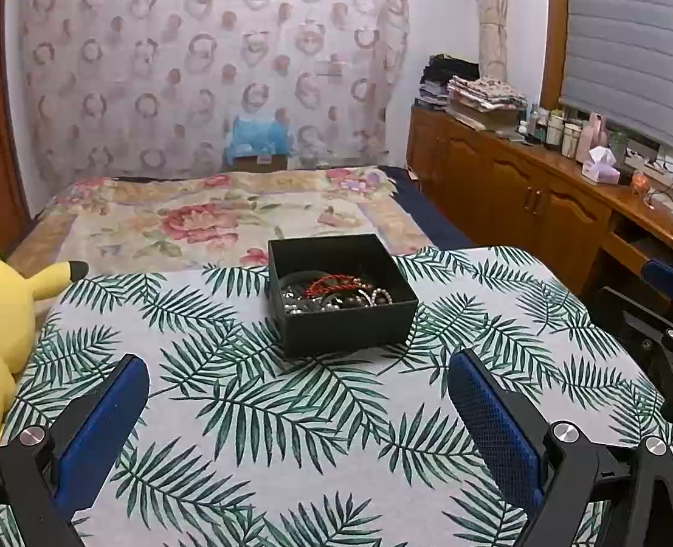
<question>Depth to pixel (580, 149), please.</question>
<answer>approximately 53.5 inches</answer>
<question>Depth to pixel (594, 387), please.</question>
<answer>approximately 13.1 inches</answer>
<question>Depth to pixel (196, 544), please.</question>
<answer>approximately 7.6 inches</answer>
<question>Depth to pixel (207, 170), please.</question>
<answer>approximately 80.9 inches</answer>
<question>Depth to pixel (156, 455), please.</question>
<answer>approximately 9.6 inches</answer>
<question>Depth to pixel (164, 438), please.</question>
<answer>approximately 10.2 inches</answer>
